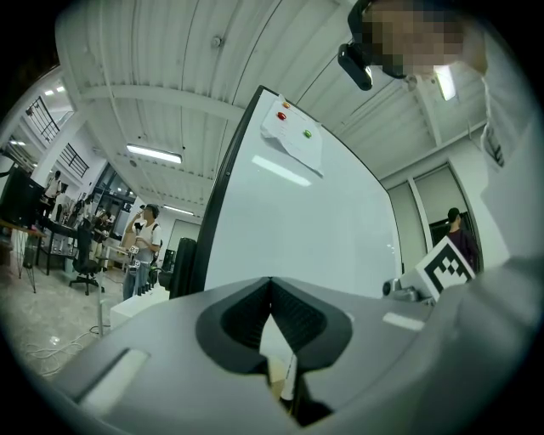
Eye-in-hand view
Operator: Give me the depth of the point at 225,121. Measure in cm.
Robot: ~143.5 centimetres
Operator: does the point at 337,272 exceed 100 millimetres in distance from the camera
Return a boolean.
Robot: true
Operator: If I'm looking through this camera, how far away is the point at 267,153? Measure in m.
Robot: ~0.245 metres
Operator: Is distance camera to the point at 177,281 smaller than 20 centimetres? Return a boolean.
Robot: true
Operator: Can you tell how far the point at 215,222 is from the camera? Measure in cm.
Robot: ~16.0 centimetres
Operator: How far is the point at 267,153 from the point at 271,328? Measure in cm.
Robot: ~31.4 centimetres
